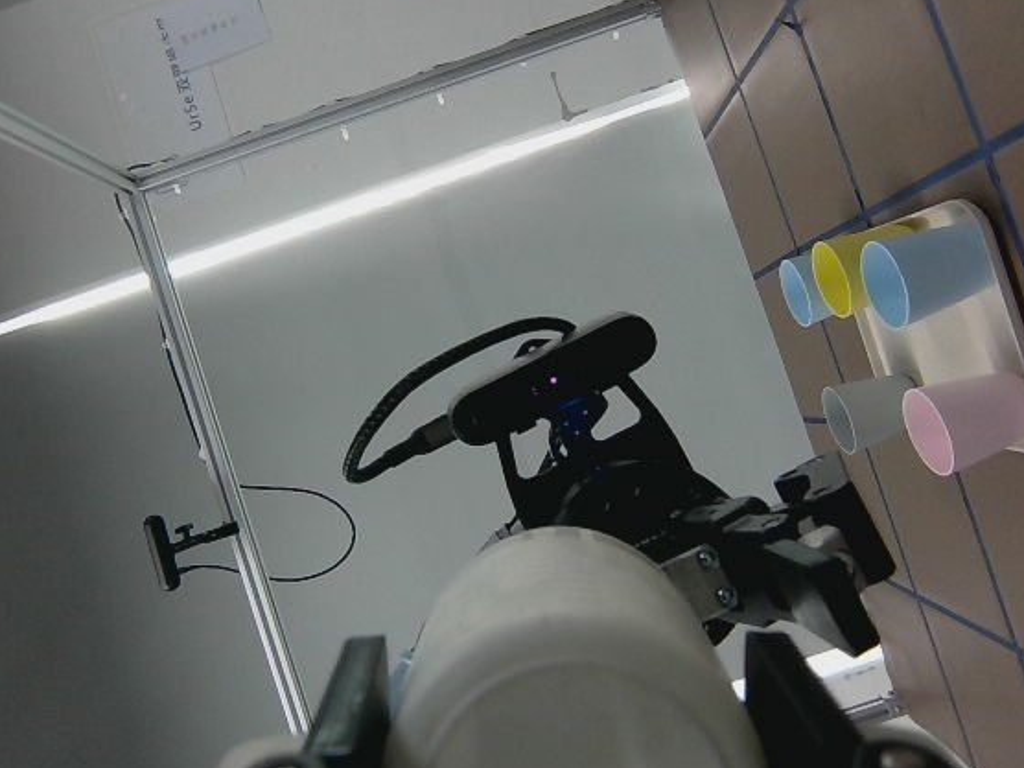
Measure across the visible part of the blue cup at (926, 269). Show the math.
Actual span ≈ 6.6 cm
Edge pixels: (917, 230), (936, 309)
Span in pixels = sqrt((936 - 917)^2 + (309 - 230)^2) = 81 px
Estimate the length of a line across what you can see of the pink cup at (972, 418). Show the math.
Actual span ≈ 6.6 cm
Edge pixels: (961, 380), (984, 457)
Span in pixels = sqrt((984 - 961)^2 + (457 - 380)^2) = 80 px
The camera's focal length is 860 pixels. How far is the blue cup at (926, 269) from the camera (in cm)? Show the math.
Depth = focal length * actual span / span in pixels = 860 * 6.6 / 81 = 70.1 cm
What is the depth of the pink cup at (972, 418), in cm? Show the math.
Depth = focal length * actual span / span in pixels = 860 * 6.6 / 80 = 71.0 cm
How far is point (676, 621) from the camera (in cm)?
13.8
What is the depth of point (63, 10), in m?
2.749
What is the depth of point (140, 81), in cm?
273.3
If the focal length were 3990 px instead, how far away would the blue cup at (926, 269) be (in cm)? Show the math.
Depth = focal length * actual span / span in pixels = 3990 * 6.6 / 81 = 325.1 cm
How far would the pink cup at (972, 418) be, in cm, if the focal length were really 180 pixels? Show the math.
Depth = focal length * actual span / span in pixels = 180 * 6.6 / 80 = 14.8 cm
